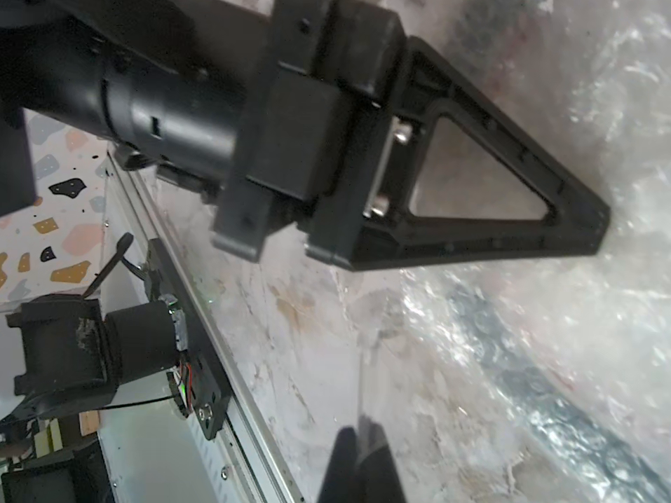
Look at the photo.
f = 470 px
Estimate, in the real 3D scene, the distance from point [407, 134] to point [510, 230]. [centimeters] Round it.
4 centimeters
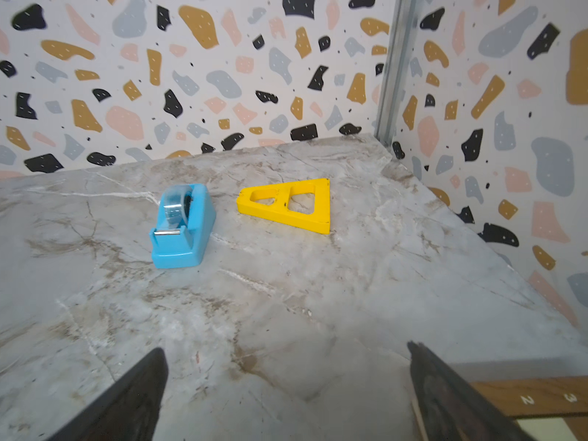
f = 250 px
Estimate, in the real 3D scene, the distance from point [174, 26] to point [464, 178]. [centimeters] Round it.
49 centimeters
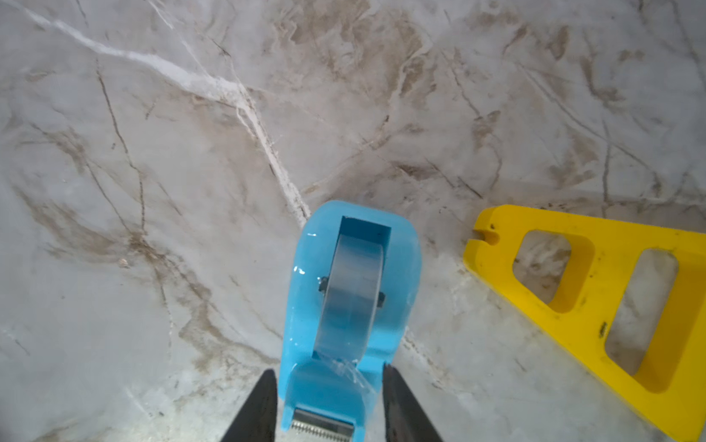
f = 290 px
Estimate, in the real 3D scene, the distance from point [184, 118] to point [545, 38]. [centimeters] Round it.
21 centimeters
